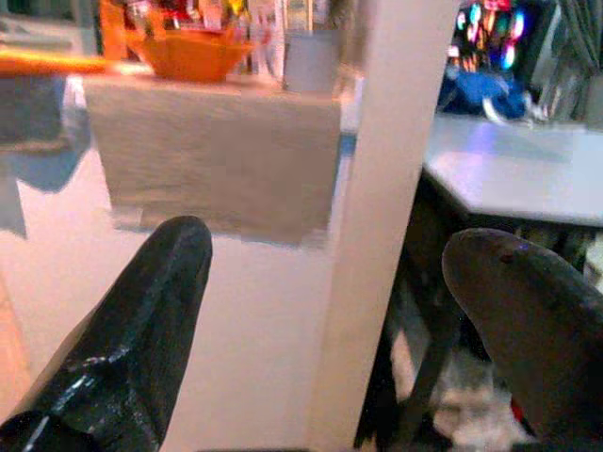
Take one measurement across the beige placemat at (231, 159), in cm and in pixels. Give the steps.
Real size: about 32.7 cm
Opposite edges: (98, 144), (334, 171)
Size in the image = sqrt((334 - 98)^2 + (171 - 144)^2) = 238 px
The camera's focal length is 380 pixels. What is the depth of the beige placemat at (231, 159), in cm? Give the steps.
Depth = focal length * real size / size in the image = 380 * 32.7 / 238 = 52.2 cm
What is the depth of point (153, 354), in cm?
6.3
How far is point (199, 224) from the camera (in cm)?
9.2
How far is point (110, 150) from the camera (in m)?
0.524
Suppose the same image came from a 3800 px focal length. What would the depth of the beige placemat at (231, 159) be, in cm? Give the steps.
Depth = focal length * real size / size in the image = 3800 * 32.7 / 238 = 522.1 cm
